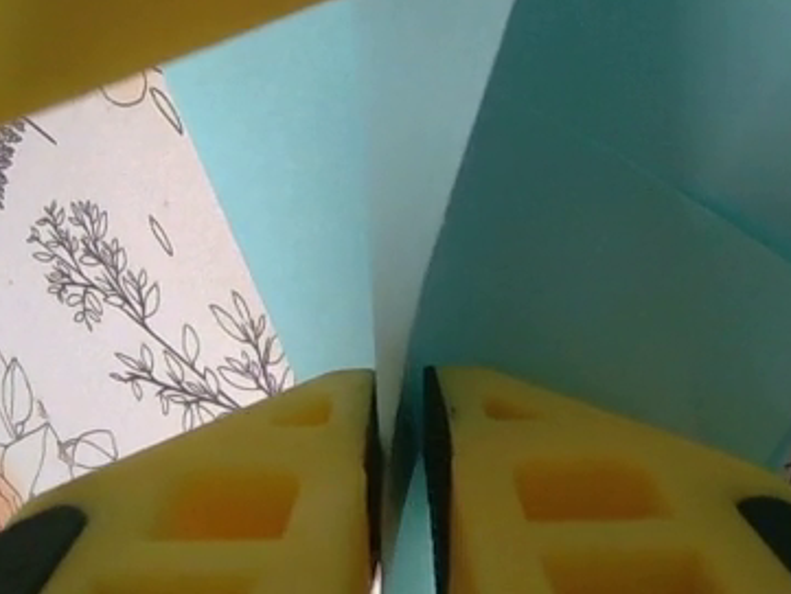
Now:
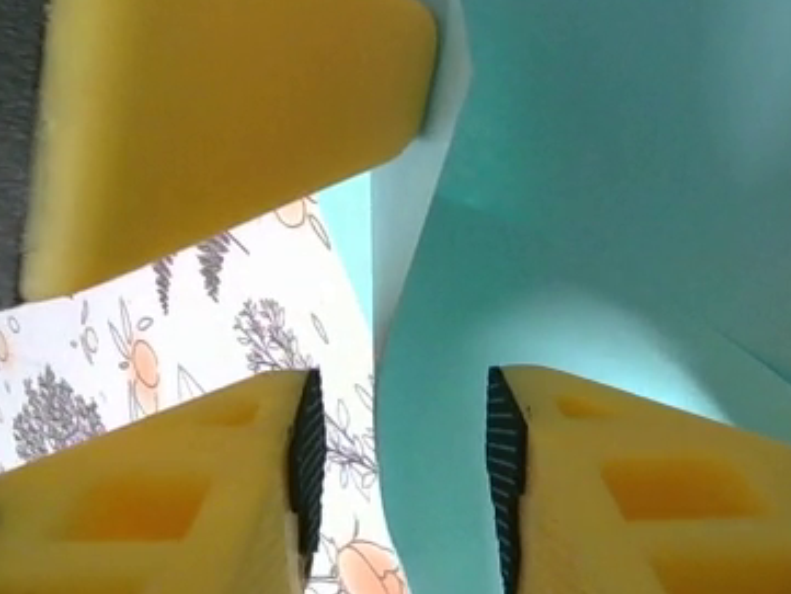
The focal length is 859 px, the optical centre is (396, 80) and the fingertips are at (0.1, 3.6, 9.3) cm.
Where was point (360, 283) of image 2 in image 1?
[226, 177]
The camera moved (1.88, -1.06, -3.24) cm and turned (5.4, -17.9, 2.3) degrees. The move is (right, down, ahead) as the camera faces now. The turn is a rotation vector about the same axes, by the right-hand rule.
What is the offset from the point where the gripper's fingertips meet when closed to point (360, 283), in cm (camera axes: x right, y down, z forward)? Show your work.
In image 1: (226, 177)
Lens distortion: small
Corrected for the turn = (226, 177) rotated by (-5.4, 17.9, -2.3) degrees = (502, 260)
Disparity in x = 502 - 360 = 142 px
Pixels from centre = 502 - 396 = 106 px
Depth = (focal length · move right - pixels from centre · move ahead) / disparity = (859 · 1.88 - 106 · (-3.24)) / 142 = (1614.92 - (-343.44)) / 142 = 1958.36 / 142 = 13.8 cm
Right of the camera = (x - centre x) · depth / focal length = (360 - 396) · 13.8 / 859 = -0.6 cm
Down from the camera = (y - centre y) · depth / focal length = (283 - 80) · 13.8 / 859 = 3.3 cm
Offset = (right, down, depth) - fingertips = (-0.6, 3.3, 13.8) - (0.1, 3.6, 9.3) = (-0.7, -0.3, 4.5) cm
If I closed now, would that point be between the fingertips? no
